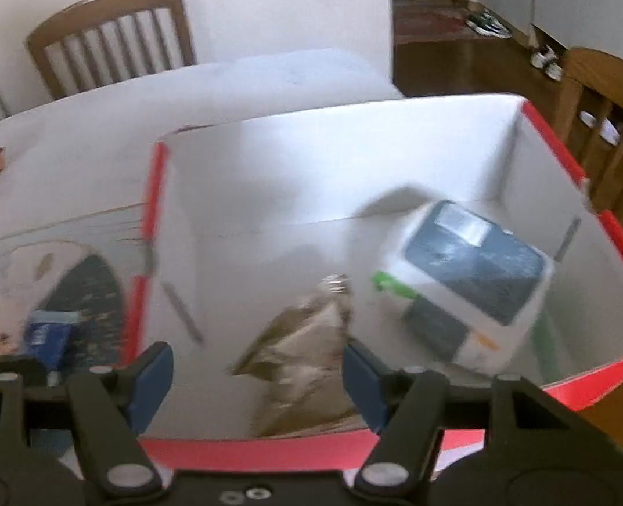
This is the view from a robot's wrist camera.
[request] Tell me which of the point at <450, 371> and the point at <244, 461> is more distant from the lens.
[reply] the point at <450, 371>
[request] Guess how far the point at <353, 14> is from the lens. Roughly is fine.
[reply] roughly 1180mm
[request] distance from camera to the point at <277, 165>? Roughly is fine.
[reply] roughly 319mm
